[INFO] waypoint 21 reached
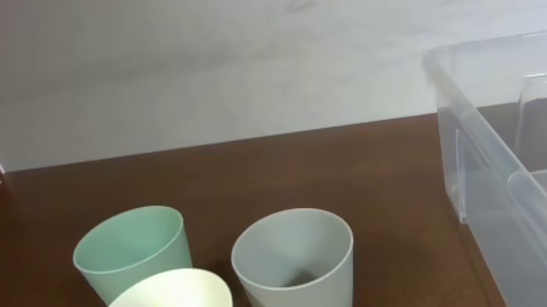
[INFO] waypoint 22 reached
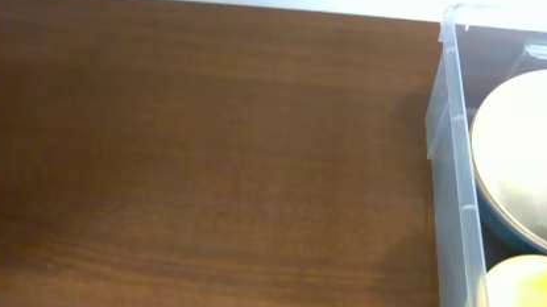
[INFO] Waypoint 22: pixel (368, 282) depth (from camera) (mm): 384
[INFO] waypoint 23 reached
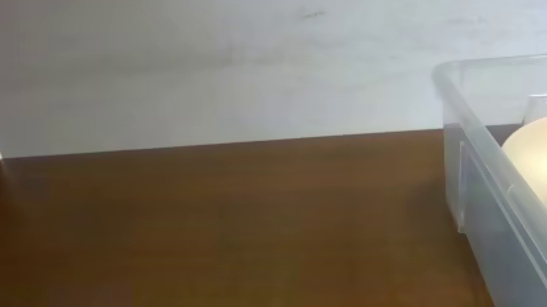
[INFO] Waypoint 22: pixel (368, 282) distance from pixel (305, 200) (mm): 105
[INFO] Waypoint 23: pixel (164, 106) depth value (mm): 646
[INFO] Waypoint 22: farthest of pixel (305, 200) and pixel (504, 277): pixel (305, 200)
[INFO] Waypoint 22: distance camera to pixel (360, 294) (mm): 377
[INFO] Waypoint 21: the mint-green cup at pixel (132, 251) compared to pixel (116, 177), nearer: mint-green cup at pixel (132, 251)
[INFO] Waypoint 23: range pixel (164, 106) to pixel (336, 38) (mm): 267
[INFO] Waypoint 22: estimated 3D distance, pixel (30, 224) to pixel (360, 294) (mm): 328
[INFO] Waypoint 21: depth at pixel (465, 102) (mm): 280
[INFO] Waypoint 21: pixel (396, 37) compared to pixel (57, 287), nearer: pixel (57, 287)
